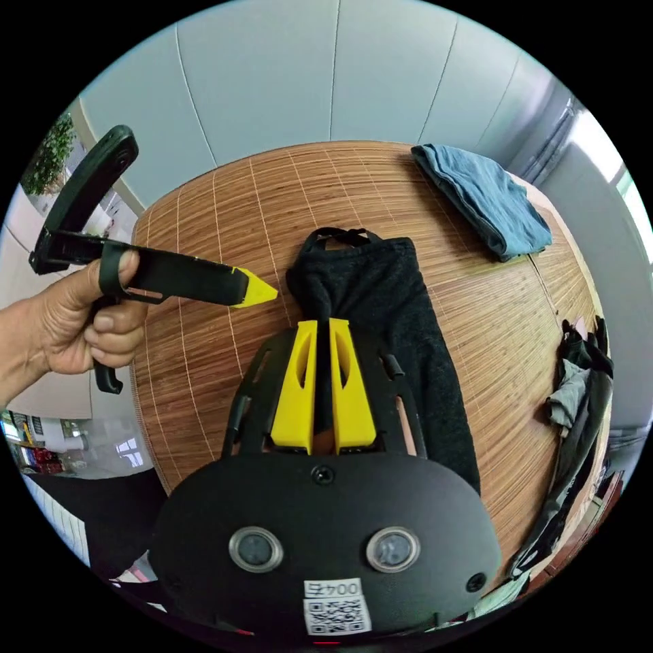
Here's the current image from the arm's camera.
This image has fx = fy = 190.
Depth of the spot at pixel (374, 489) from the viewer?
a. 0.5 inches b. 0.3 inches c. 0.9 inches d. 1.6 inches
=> d. 1.6 inches
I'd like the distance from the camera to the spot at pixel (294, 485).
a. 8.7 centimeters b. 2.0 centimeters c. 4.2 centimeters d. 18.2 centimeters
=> c. 4.2 centimeters
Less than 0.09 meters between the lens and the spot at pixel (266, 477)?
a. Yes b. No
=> a. Yes
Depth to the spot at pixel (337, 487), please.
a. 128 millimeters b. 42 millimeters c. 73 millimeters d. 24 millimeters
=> b. 42 millimeters
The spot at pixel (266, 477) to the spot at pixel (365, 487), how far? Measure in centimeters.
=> 2.8 centimeters
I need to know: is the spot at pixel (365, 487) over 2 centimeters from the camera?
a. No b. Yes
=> b. Yes
